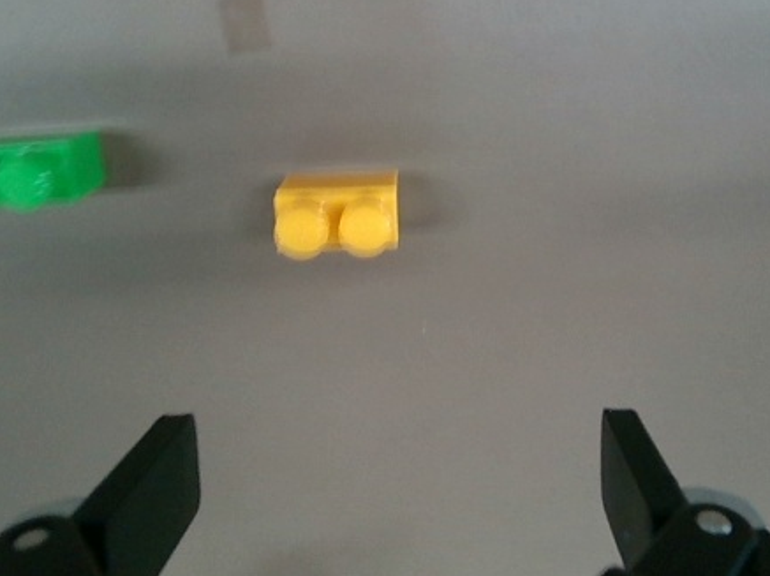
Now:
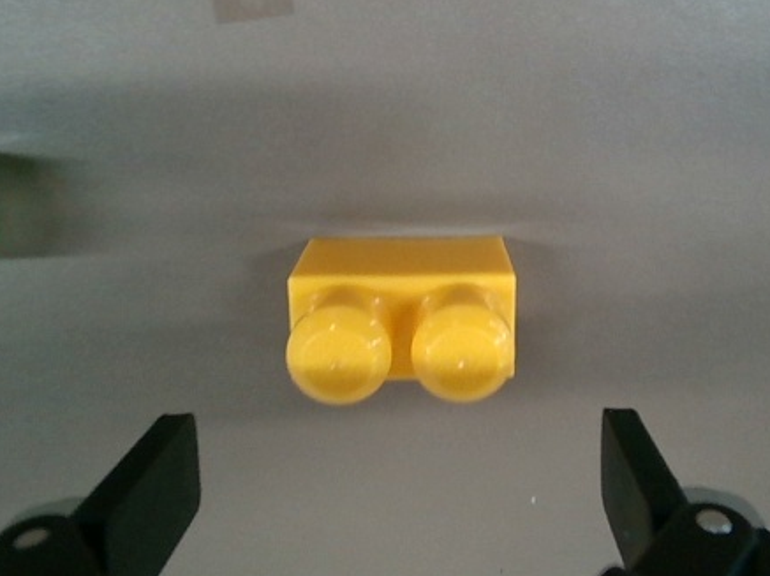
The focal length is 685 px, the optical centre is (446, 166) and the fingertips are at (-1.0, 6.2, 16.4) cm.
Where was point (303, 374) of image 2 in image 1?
[283, 244]
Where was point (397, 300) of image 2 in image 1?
[333, 205]
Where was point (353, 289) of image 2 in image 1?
[309, 200]
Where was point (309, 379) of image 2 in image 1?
[286, 247]
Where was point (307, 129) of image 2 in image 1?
[283, 111]
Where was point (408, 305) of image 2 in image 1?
[339, 207]
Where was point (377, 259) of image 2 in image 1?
[323, 183]
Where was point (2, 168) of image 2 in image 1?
[111, 140]
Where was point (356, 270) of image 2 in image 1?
[311, 189]
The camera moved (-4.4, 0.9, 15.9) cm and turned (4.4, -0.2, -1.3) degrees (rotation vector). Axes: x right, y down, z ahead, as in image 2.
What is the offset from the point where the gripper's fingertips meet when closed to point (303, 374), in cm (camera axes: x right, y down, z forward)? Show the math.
In image 1: (283, 244)
Lens distortion: small
Without the rotation = (283, 244) rotated by (-4.4, 0.2, 1.3) degrees = (281, 294)
Parallax in y = 294 − 374 = -80 px
Pixels from centre = 294 − 166 = 128 px
Depth = (focal length × move down − pixels from centre × move ahead) / parallax = (685 × 0.9 − 128 × 15.9) / (-80) = (616.5 − 2035.2) / (-80) = -1418.7 / (-80) = 17.7 cm
Right of the camera = (x − centre x) × depth / focal length = (303 − 446) × 17.7 / 685 = -3.7 cm
Down from the camera = (y − centre y) × depth / focal length = (374 − 166) × 17.7 / 685 = 5.4 cm
From the fingertips = (right, down, depth) − fingertips = (-3.7, 5.4, 17.7) − (-1.0, 6.2, 16.4) = (-2.7, -0.8, 1.3) cm
Between the fingers? maybe
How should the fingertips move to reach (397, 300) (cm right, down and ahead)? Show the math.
In image 1: (333, 205)
Lens distortion: small
Without the rotation = (333, 205) rotated by (-4.4, 0.2, 1.3) degrees = (333, 255)
Parallax in x = 333 − 397 = -64 px
Pixels from centre = 333 − 446 = -113 px
Depth = (focal length × move right − pixels from centre × move ahead) / parallax = (685 × (-4.4) − (-113) × 15.9) / (-64) = (-3014 − (-1796.7)) / (-64) = -1217.3 / (-64) = 19.0 cm
Right of the camera = (x − centre x) × depth / focal length = (397 − 446) × 19.0 / 685 = -1.4 cm
Down from the camera = (y − centre y) × depth / focal length = (300 − 166) × 19.0 / 685 = 3.7 cm
From the fingertips = (right, down, depth) − fingertips = (-1.4, 3.7, 19.0) − (-1.0, 6.2, 16.4) = (-0.4, -2.5, 2.6) cm
Between the fingers? no
